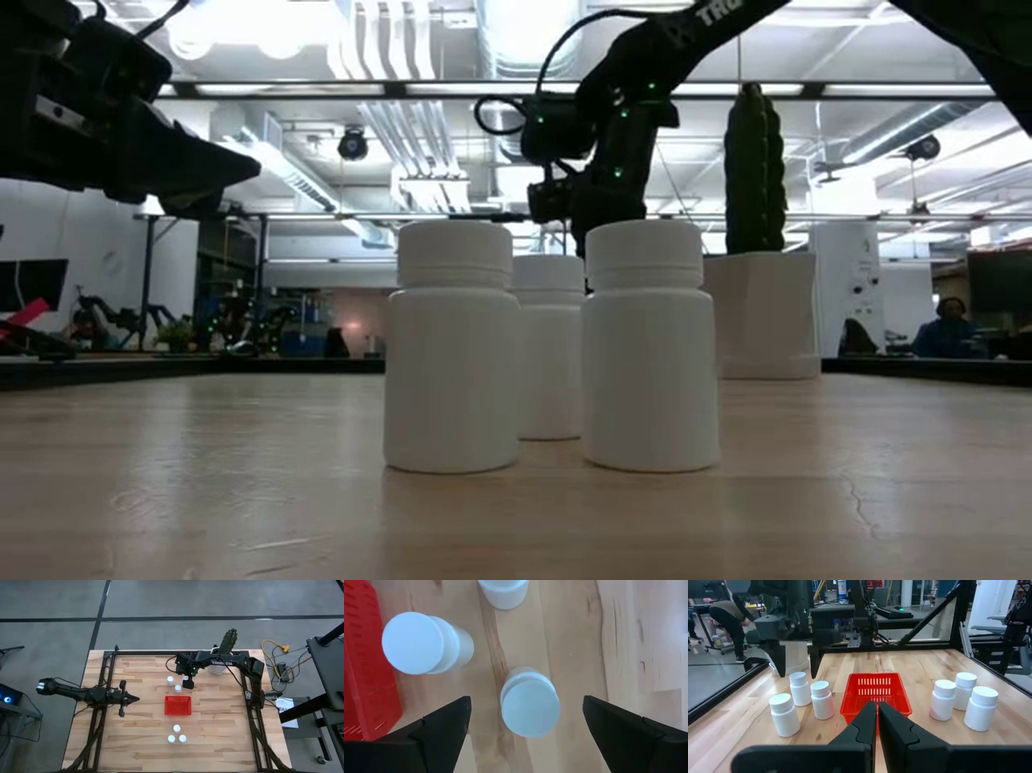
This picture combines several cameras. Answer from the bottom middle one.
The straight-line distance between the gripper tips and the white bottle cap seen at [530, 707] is 0.2 inches.
